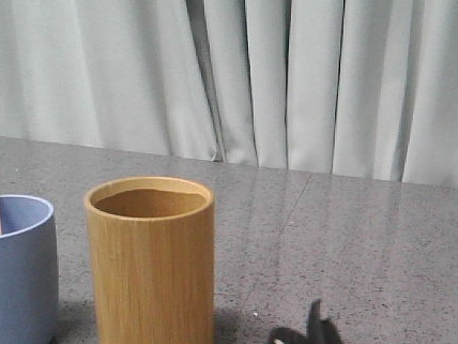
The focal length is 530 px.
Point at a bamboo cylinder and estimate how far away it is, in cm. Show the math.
Position in the image: (151, 223)
Edges: (93, 285), (213, 285)
Apparent size = 213 - 93 = 120 px
Actual size ≈ 7.6 cm
Distance = focal length * actual size / apparent size = 530 * 7.6 / 120 = 33.6 cm
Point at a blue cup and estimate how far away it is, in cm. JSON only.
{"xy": [5, 273], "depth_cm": 34.9}
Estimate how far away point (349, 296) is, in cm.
49.2
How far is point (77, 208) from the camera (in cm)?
64.8
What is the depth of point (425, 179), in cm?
80.1
